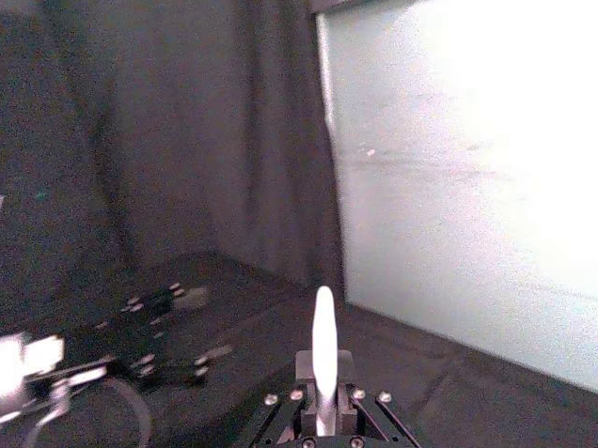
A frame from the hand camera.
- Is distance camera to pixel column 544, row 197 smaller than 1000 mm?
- Yes
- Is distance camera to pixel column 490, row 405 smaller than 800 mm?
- Yes
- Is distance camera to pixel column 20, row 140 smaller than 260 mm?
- No
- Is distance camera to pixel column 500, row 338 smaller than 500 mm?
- No
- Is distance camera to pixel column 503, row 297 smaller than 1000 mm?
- Yes
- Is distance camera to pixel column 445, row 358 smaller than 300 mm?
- No
